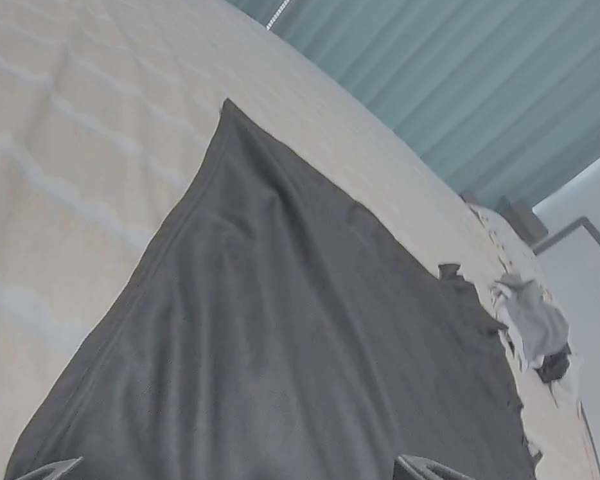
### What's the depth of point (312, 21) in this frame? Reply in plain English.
Approximately 57.1 inches.

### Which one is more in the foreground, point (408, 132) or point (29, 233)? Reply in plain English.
The closer one is point (29, 233).

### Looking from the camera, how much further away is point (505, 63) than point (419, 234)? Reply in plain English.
Point (505, 63) is 34.0 inches farther back.

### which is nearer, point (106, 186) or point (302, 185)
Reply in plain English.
Point (106, 186) is nearer.

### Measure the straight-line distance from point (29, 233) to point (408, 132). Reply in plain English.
Close to 71.7 inches.

